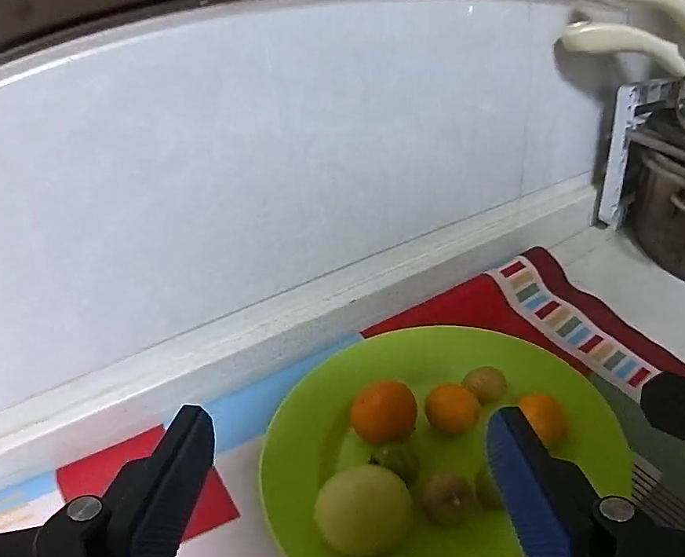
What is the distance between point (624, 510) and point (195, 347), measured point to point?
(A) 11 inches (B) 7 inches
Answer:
(A) 11 inches
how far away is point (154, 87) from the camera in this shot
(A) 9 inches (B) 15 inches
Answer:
(A) 9 inches
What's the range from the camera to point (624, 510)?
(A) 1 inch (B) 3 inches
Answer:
(B) 3 inches
